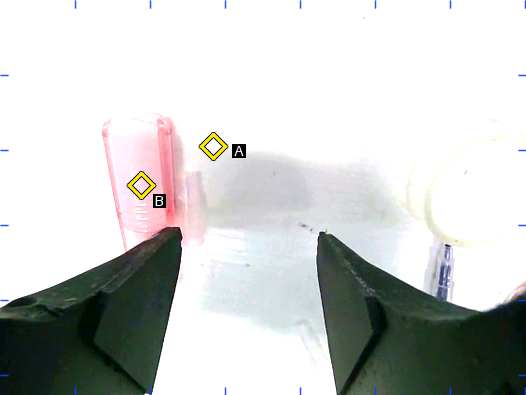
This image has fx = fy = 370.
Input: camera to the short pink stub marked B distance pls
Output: approximately 15.2 cm
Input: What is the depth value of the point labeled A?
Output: approximately 15.9 cm
